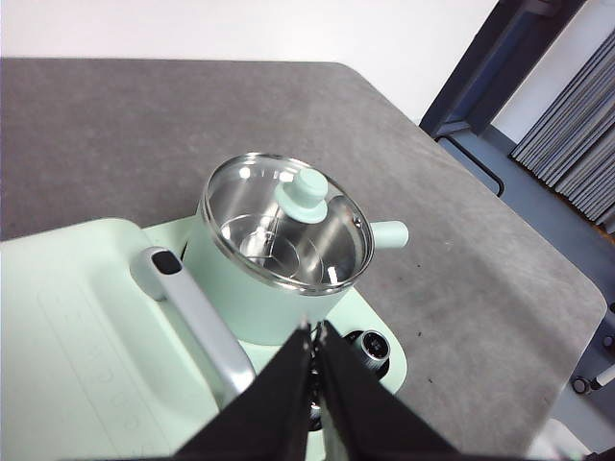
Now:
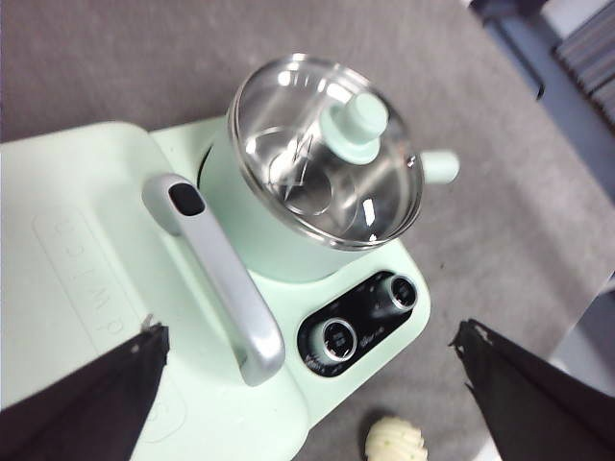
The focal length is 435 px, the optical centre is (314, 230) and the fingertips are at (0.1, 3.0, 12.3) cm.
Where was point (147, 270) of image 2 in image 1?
[134, 330]
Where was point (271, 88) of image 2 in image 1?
[235, 182]
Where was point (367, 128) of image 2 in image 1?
[312, 192]
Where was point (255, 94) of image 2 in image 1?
[222, 186]
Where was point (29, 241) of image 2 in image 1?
[33, 311]
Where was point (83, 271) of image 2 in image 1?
[78, 332]
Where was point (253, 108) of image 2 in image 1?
[223, 198]
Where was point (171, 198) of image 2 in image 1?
[154, 262]
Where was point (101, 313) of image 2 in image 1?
[93, 366]
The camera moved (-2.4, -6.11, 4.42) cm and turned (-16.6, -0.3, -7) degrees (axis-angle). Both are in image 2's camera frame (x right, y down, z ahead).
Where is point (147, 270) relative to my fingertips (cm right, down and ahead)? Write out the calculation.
In image 1: (134, 330)
Lens distortion: small
Corrected for the turn = (134, 330) rotated by (16.6, 0.3, 7) degrees = (137, 180)
Disparity in y = 180 - 270 = -90 px
Pixels from centre = 180 - 230 = -50 px
Depth = (focal length × move down - pixels from centre × move ahead) / disparity = (435 × (-6.11) - (-50) × 4.42) / (-90) = (-2657.85 - (-221)) / (-90) = -2436.85 / (-90) = 27.1 cm
Right of the camera = (x - centre x) × depth / focal length = (147 - 314) × 27.1 / 435 = -10.4 cm
Down from the camera = (y - centre y) × depth / focal length = (270 - 230) × 27.1 / 435 = 2.5 cm
Offset = (right, down, depth) - fingertips = (-10.4, 2.5, 27.1) - (0.1, 3.0, 12.3) = (-10.5, -0.5, 14.8) cm
Between the fingers? no
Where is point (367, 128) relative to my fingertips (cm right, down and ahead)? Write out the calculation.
In image 1: (312, 192)
Lens distortion: small
Corrected for the turn = (312, 192) rotated by (16.6, 0.3, 7) degrees = (327, 58)
Disparity in y = 58 - 128 = -70 px
Pixels from centre = 58 - 230 = -172 px
Depth = (focal length × move down - pixels from centre × move ahead) / disparity = (435 × (-6.11) - (-172) × 4.42) / (-70) = (-2657.85 - (-760.24)) / (-70) = -1897.61 / (-70) = 27.1 cm
Right of the camera = (x - centre x) × depth / focal length = (367 - 314) × 27.1 / 435 = 3.3 cm
Down from the camera = (y - centre y) × depth / focal length = (128 - 230) × 27.1 / 435 = -6.4 cm
Offset = (right, down, depth) - fingertips = (3.3, -6.4, 27.1) - (0.1, 3.0, 12.3) = (3.2, -9.4, 14.8) cm
Between the fingers? no
